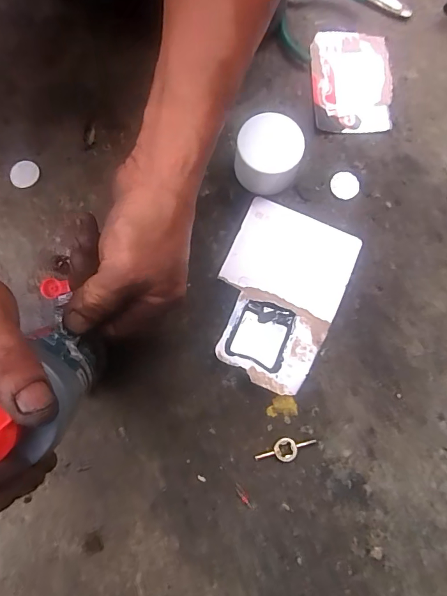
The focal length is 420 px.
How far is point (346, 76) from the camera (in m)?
0.407
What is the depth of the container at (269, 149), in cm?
37.1
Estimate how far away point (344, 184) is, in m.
0.394
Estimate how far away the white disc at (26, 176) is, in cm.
39.6
